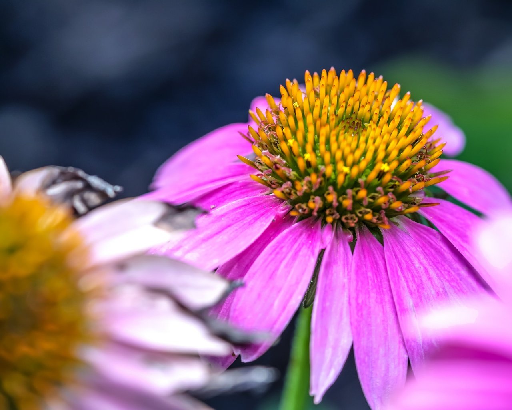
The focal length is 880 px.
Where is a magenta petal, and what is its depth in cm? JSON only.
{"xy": [331, 316], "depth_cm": 13.5}
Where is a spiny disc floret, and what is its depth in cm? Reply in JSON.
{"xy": [345, 149], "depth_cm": 15.3}
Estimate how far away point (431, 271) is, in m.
0.15
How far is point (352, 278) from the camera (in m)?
0.14
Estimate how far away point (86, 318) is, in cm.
11.4
